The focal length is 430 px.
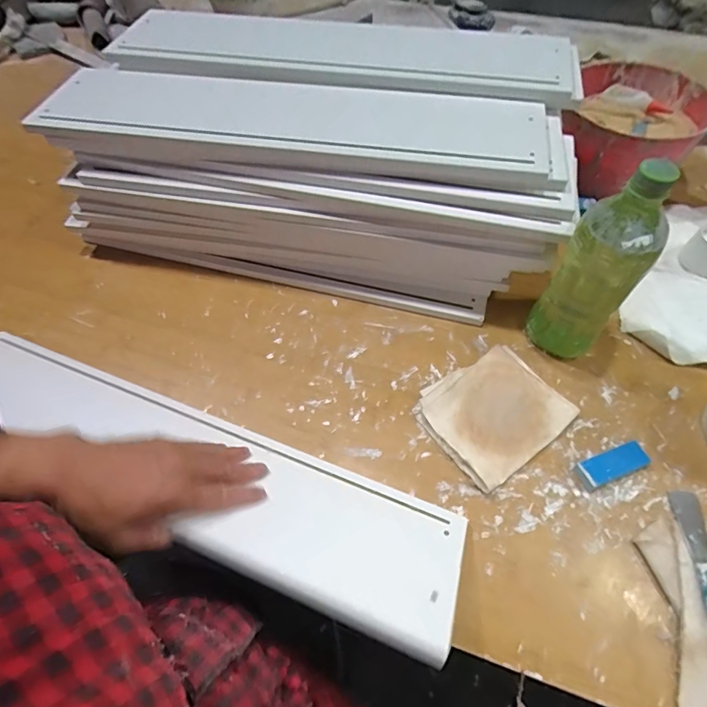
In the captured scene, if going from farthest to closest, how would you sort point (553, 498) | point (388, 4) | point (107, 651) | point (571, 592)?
point (388, 4) → point (553, 498) → point (571, 592) → point (107, 651)

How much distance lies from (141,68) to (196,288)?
268mm

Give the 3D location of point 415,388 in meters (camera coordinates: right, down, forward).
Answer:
(0.069, 0.039, 0.481)

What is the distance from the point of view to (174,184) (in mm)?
487

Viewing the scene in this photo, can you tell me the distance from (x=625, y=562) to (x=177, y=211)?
57.4 centimetres

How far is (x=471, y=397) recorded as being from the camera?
1.517ft

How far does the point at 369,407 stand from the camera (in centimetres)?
46.6

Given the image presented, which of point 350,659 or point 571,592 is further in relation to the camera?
point 350,659

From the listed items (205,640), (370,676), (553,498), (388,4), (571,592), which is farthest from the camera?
(388,4)

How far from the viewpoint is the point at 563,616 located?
0.358 metres

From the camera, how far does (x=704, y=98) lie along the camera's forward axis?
0.598 m

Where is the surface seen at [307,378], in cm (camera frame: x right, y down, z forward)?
(-5.2, 2.8, 48.7)

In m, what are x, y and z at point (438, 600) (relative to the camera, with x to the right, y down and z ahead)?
(0.062, 0.180, 0.316)

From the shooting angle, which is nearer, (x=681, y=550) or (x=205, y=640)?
(x=205, y=640)

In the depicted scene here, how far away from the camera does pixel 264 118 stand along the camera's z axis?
1.980 feet

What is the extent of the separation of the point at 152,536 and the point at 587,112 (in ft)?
2.594

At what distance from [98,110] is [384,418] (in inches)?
21.92

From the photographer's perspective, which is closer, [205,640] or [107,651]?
[107,651]

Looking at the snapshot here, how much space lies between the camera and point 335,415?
0.461 m

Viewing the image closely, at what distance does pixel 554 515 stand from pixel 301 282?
0.385 m

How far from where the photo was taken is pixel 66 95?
0.541m

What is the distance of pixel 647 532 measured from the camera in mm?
388

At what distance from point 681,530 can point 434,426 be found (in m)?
0.233
